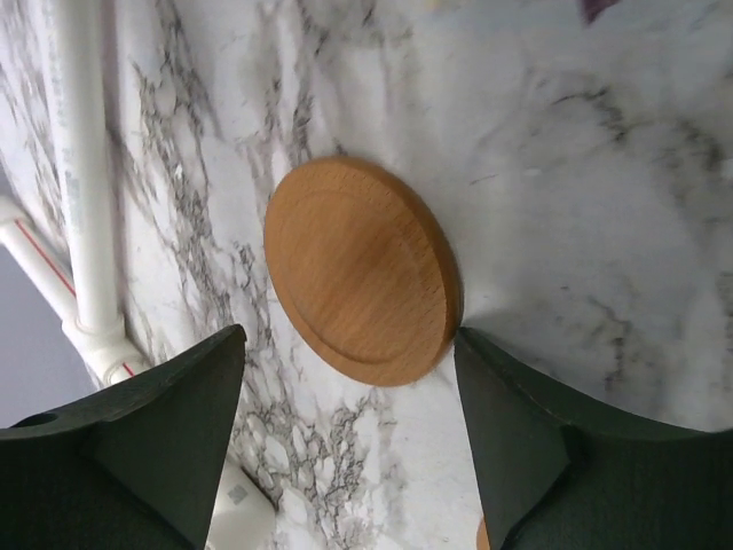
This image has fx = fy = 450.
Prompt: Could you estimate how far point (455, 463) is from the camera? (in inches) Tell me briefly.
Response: Around 7.0 inches.

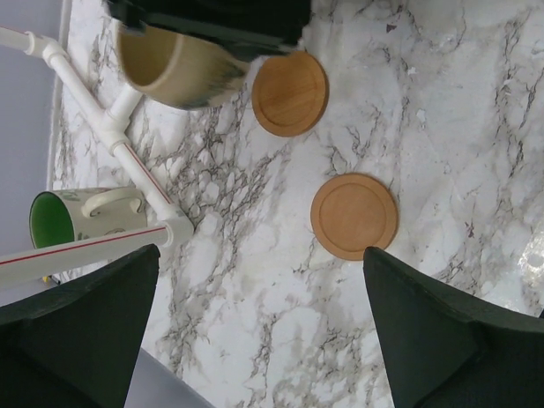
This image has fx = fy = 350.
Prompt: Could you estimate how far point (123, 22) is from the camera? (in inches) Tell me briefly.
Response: Around 5.9 inches.

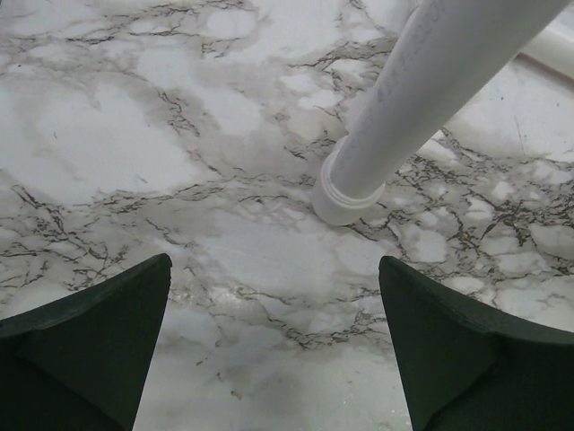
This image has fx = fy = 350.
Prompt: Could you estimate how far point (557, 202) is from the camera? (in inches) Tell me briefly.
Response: Around 9.4 inches.

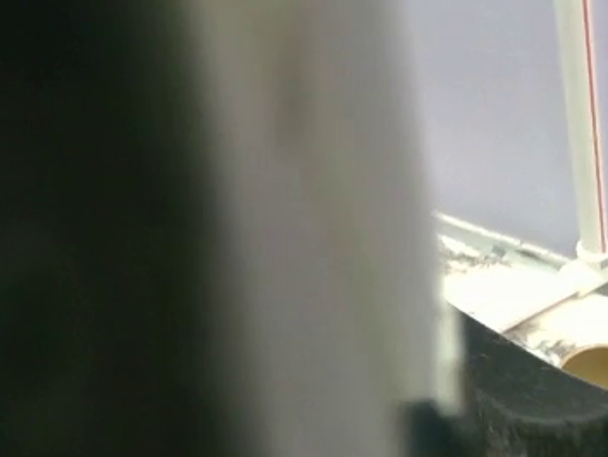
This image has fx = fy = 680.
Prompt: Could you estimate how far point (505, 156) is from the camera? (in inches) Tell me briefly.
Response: Around 26.7 inches.

